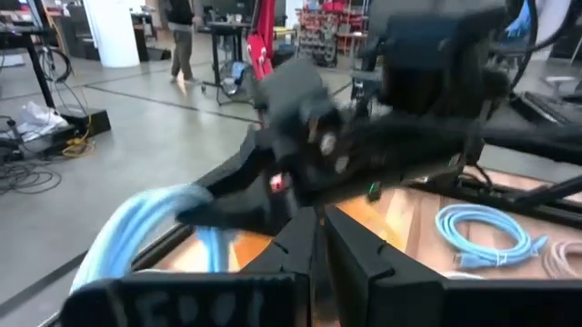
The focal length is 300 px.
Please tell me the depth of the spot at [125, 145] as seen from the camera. Around 2.91 m.
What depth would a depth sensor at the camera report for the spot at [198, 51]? Around 5.16 m.
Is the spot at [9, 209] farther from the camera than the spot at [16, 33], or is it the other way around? The spot at [16, 33].
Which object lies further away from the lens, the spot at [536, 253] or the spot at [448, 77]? The spot at [536, 253].
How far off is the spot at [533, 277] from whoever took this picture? Around 0.43 m.
